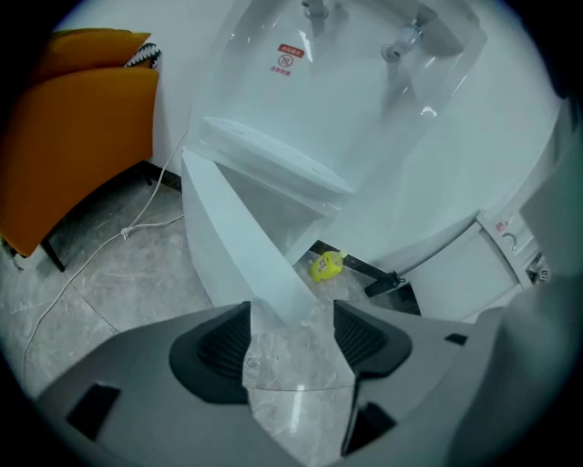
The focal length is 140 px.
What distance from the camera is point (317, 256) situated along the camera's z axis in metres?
0.73

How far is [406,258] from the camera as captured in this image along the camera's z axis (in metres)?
0.68

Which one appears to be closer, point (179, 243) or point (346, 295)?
point (179, 243)

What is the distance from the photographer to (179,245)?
43.0 centimetres

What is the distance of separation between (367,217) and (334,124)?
1.574 ft

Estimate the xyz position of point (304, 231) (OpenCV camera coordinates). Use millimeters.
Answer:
(29, -7, 305)

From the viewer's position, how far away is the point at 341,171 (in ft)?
0.64

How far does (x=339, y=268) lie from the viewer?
0.54 metres

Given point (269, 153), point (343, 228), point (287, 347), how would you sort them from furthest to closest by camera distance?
point (343, 228) > point (287, 347) > point (269, 153)

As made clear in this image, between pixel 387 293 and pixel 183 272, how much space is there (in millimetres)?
1201

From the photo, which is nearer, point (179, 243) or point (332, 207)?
point (332, 207)

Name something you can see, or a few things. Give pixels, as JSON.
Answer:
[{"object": "door", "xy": [240, 246]}]

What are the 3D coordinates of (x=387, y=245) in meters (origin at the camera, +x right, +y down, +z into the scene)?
(0.505, 0.061, 0.636)

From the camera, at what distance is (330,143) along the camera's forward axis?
0.17 meters

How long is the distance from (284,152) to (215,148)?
0.10 m

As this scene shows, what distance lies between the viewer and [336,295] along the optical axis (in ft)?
2.05

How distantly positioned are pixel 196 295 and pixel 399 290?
1.33 metres

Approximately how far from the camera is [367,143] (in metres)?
0.16
